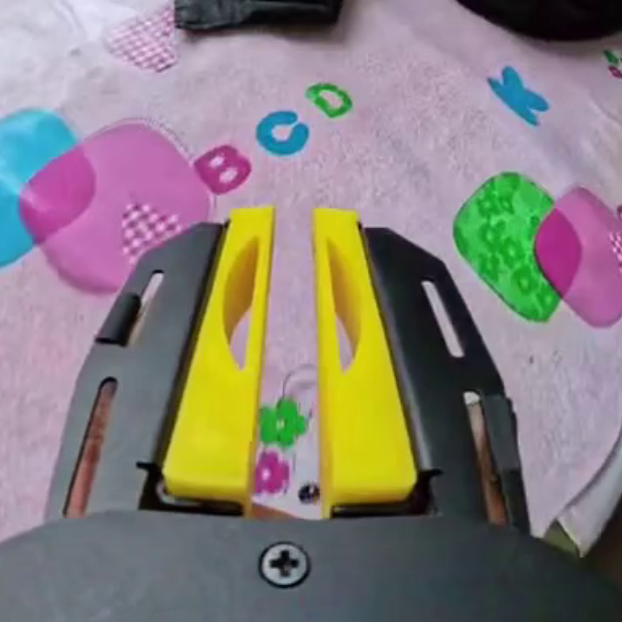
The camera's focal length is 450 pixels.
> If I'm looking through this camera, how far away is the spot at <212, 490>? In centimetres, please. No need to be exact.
Somewhere near 7 centimetres.
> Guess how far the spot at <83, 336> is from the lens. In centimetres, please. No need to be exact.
25 centimetres, roughly.
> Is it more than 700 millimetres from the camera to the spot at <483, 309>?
no
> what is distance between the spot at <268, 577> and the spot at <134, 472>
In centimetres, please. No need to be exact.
Approximately 3 centimetres.
